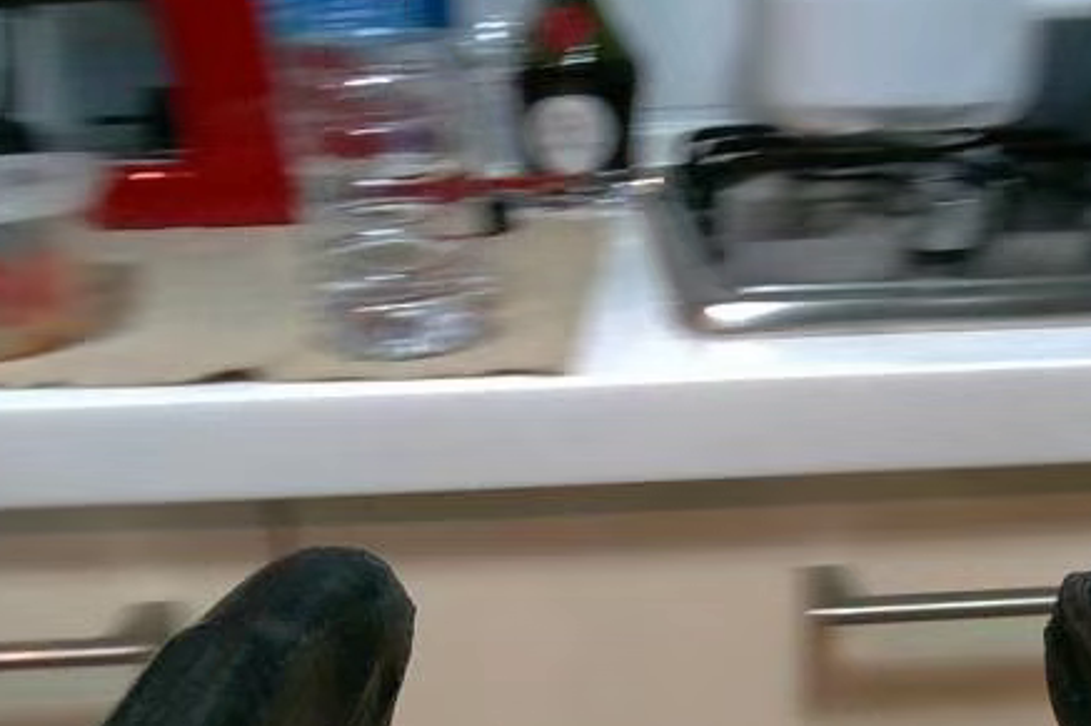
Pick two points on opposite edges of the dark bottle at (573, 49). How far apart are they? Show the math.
Real size ≈ 6.8 cm
Edge pixels: (528, 49), (625, 49)
Size in the image = 625 - 528 = 97 px
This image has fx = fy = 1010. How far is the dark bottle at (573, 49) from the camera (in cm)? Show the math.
Distance from the camera = focal length × real size / size in the image = 1010 × 6.8 / 97 = 70.8 cm
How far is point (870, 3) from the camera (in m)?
0.580
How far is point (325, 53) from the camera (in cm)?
30.4
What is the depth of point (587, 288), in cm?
44.1
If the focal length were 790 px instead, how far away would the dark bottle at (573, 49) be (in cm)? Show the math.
Distance from the camera = focal length × real size / size in the image = 790 × 6.8 / 97 = 55.4 cm
